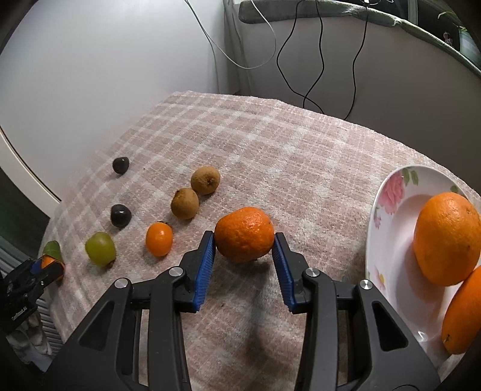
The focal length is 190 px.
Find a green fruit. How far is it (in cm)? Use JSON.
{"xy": [100, 247], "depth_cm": 12.7}
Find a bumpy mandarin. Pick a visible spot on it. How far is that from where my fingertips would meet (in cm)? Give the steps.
Where the fingertips would meet: at (243, 241), depth ≈ 12.9 cm
Bumpy mandarin: at (244, 235), depth ≈ 10.4 cm
Ahead = object depth − fingertip depth = 10.4 − 12.9 = -2.5 cm
Right of the fingertips ≈ 0.1 cm
Down from the fingertips ≈ -1.1 cm
Distance = √(ahead² + right² + down²) = √((-2.5)² + 0.1² + (-1.1)²) = 2.7 cm
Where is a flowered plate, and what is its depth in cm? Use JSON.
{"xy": [387, 192], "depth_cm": 10.9}
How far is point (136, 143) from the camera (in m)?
0.257
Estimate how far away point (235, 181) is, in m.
0.179
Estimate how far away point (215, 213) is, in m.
0.160
